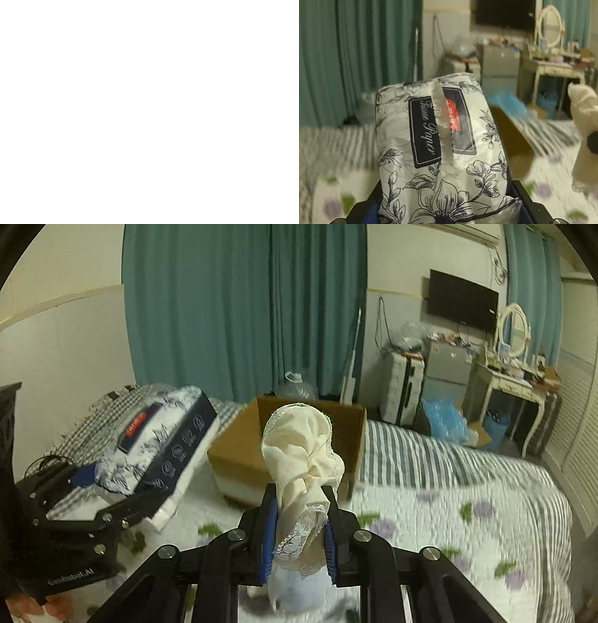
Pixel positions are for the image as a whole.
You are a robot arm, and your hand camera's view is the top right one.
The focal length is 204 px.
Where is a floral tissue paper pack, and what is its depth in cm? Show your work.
Location: (441, 160)
Opposite edges: (380, 174), (504, 154)
Apparent size = sqrt((504 - 380)**2 + (174 - 154)**2) = 126 px
Actual size ~ 6.7 cm
Distance from the camera = focal length * actual size / apparent size = 204 * 6.7 / 126 = 10.8 cm
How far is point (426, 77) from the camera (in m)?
2.081
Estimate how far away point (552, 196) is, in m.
0.361
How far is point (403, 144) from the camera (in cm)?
10.7
